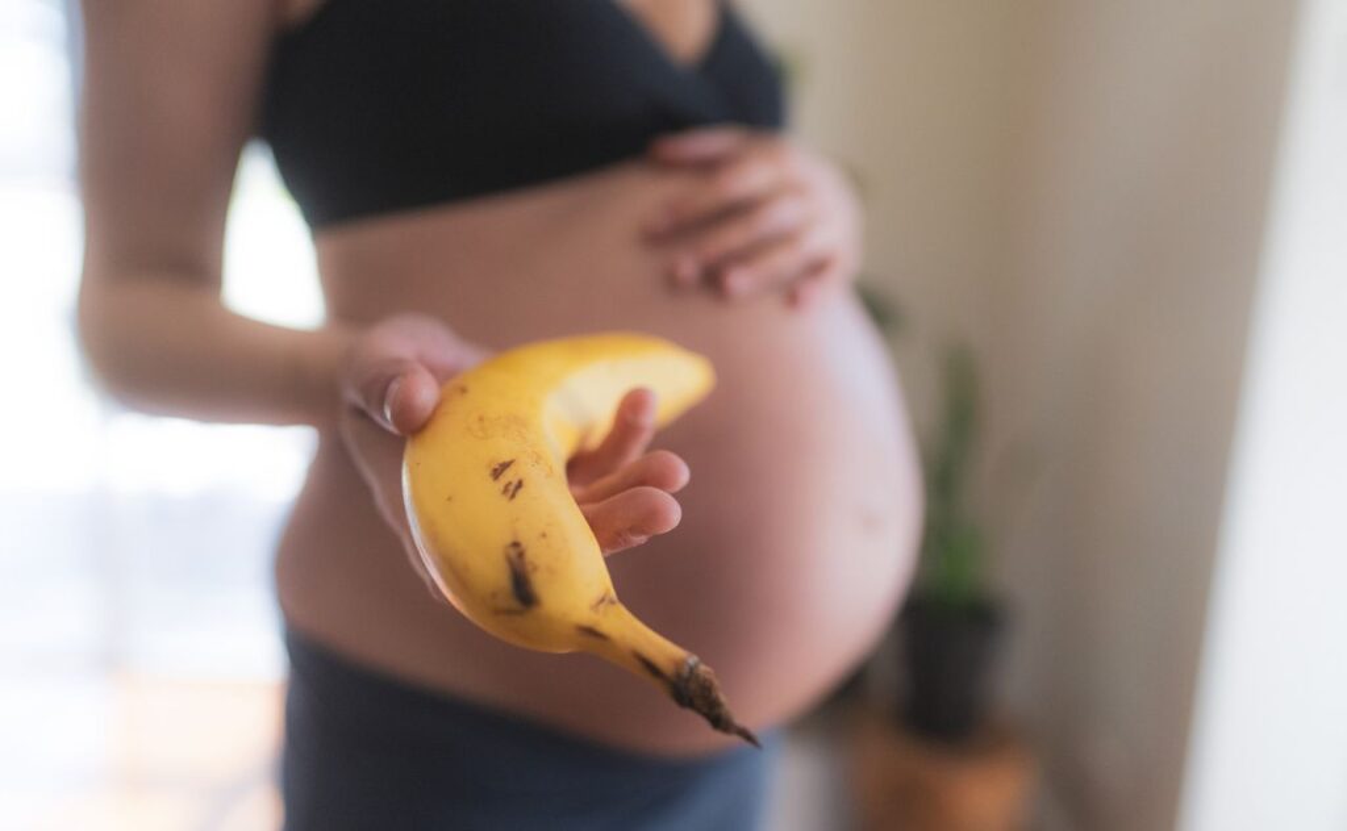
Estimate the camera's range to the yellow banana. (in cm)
36.0
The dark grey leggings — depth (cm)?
57.5
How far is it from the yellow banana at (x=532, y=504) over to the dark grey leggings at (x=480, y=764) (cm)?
27.3
